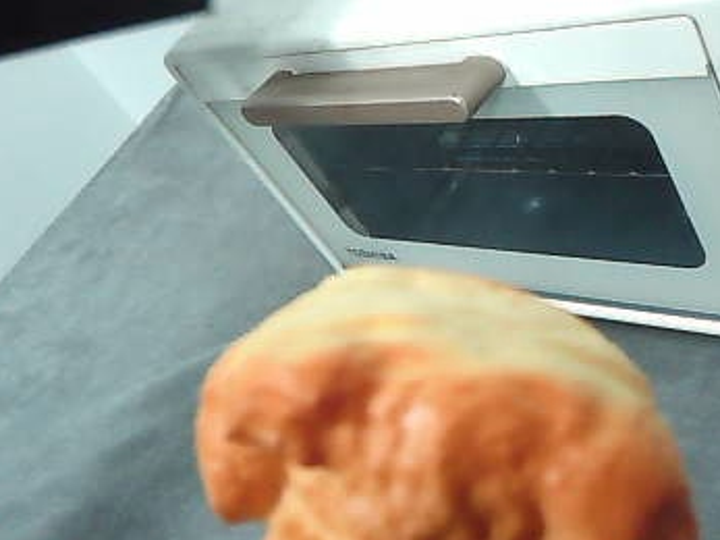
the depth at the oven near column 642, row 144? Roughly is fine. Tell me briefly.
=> Close to 0.37 metres.
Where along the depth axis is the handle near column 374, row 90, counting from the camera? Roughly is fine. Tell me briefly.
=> Depth: 0.38 metres.
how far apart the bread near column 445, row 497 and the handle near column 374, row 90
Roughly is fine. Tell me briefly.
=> roughly 0.32 metres
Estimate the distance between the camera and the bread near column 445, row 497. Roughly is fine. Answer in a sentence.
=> It's 0.08 metres away.
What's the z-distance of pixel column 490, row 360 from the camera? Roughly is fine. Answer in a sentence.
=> I'd say 0.09 metres.
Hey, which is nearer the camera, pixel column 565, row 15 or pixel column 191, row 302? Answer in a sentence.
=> I'd say pixel column 565, row 15.
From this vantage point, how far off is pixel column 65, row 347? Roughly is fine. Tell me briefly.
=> About 0.77 metres.
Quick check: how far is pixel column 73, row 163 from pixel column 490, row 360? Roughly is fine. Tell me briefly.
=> Straight line: 1.56 metres.
